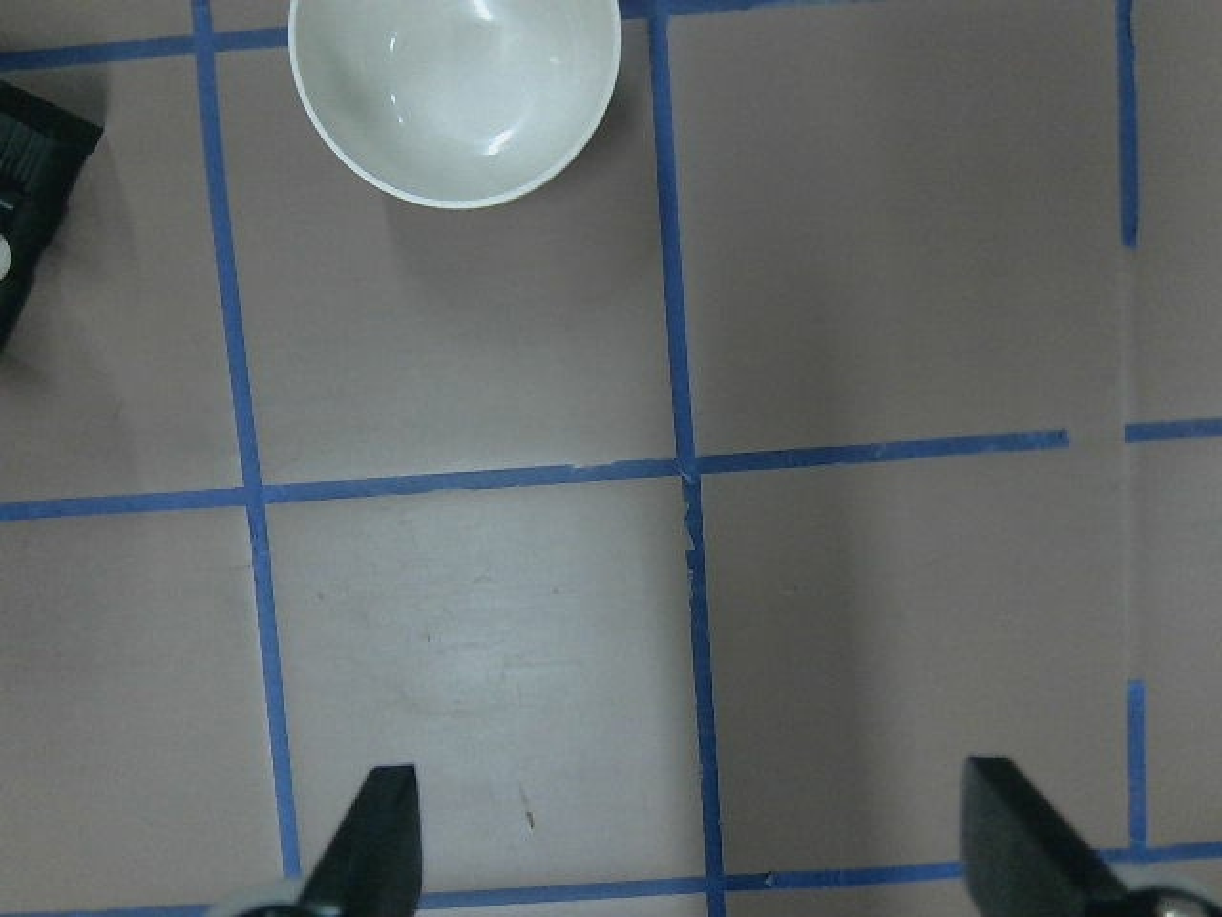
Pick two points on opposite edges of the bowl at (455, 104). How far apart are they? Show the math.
Real span: about 13.8 cm
Opposite edges: (304, 104), (606, 104)
Span in pixels = 606 - 304 = 302 px
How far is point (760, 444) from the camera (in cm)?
48.1
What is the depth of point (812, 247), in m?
0.470
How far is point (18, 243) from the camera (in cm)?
45.4
